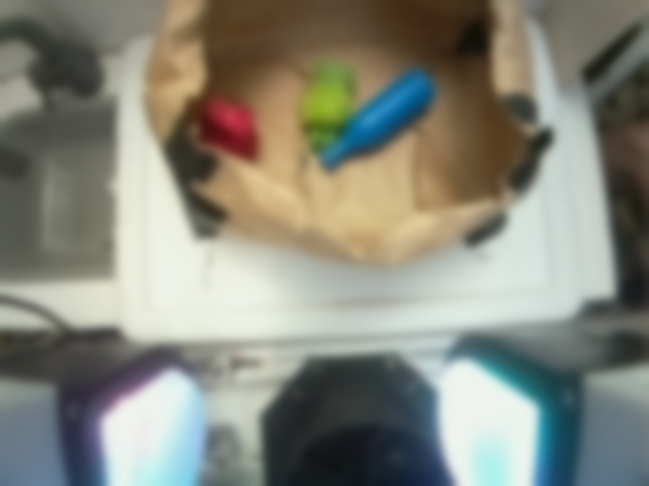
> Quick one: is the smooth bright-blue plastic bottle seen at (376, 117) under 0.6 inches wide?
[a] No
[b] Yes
a
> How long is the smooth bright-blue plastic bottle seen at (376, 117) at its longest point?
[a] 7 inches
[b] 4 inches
b
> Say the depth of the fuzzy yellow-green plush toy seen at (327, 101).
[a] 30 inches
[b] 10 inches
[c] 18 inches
b
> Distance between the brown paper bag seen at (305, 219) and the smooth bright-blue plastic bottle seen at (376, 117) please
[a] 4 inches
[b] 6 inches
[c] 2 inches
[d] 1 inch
b
